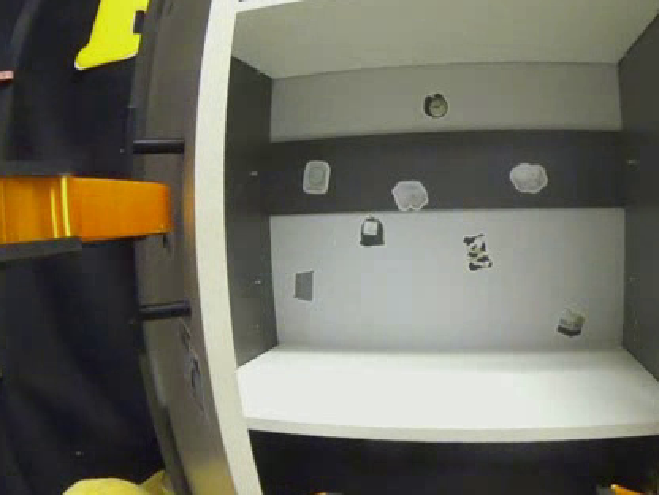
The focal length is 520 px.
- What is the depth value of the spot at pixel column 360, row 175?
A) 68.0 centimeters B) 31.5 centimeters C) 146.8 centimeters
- A
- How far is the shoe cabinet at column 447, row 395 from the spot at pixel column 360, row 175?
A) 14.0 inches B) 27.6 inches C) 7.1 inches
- A
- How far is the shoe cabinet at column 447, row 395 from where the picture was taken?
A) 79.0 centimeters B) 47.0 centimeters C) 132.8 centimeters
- B
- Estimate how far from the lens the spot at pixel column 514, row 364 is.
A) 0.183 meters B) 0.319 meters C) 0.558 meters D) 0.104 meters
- C
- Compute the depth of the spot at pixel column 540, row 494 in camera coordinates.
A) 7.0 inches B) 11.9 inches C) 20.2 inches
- C
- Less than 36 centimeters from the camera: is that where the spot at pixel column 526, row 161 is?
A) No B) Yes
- A
